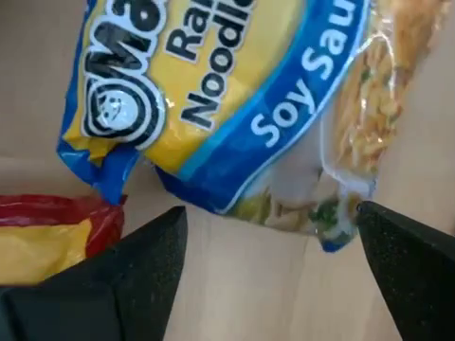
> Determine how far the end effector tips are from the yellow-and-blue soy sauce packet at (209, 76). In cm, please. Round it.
6 cm
